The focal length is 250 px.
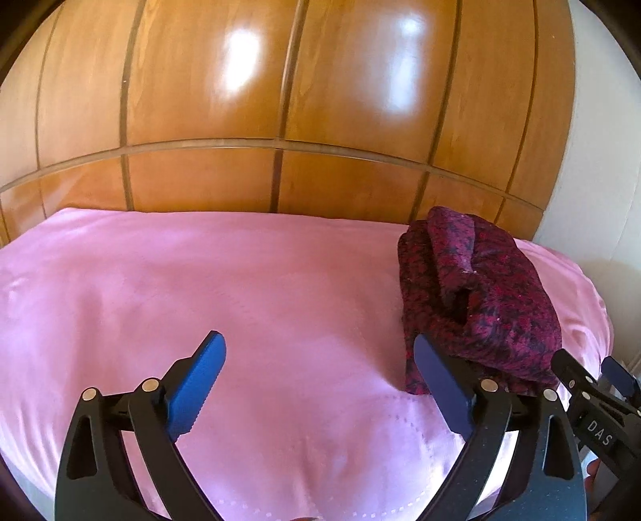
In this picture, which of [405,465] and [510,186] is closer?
[405,465]

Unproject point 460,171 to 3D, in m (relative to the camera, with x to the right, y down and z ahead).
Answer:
(0.393, -0.265, 0.576)

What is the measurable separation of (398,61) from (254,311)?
584 millimetres

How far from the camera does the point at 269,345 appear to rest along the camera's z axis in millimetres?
226

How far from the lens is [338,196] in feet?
1.86

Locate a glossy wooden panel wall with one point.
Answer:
(281, 120)

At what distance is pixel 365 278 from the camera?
1.135 ft

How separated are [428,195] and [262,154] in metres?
0.44

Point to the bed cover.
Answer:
[200,289]

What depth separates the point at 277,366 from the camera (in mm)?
207

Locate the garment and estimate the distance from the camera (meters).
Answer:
(480, 297), 0.145 meters

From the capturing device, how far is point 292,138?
1.540 ft

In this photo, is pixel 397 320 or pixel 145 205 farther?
pixel 145 205

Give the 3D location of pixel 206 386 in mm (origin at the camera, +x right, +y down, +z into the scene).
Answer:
(-47, 50, 84)

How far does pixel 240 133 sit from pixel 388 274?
0.40 m

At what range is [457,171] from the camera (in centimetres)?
57.5

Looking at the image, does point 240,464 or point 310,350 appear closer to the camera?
point 240,464

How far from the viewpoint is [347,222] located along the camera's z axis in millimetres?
527

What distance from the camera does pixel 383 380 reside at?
20.8 cm

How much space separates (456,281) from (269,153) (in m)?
0.45
